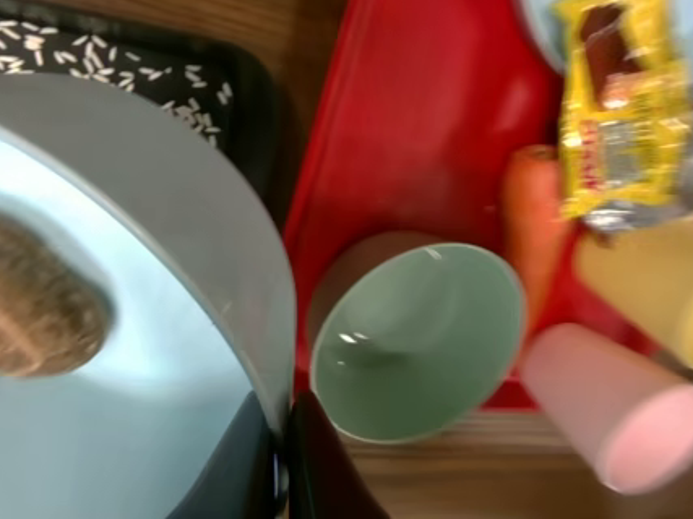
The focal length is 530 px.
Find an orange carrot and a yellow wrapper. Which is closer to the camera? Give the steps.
Orange carrot: pixel (533, 197), depth ≈ 26.5 cm
Yellow wrapper: pixel (627, 91), depth ≈ 24.0 cm
Compare the depths: 24.0 < 26.5
Closer to the camera: yellow wrapper
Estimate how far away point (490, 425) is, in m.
0.371
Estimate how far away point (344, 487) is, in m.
0.061
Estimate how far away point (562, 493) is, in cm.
43.0
